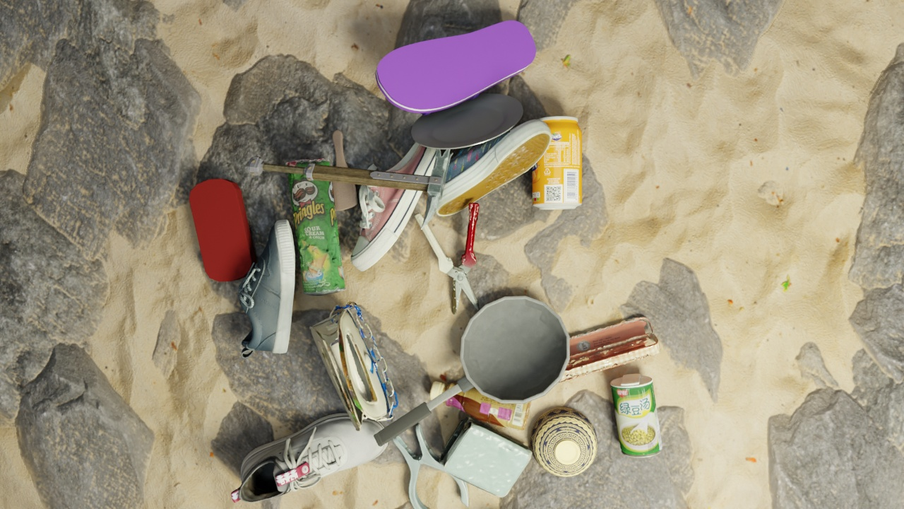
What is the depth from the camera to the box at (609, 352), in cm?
106.3
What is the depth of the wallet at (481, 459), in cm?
107.6
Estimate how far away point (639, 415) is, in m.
1.023
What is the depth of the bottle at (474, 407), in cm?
107.8
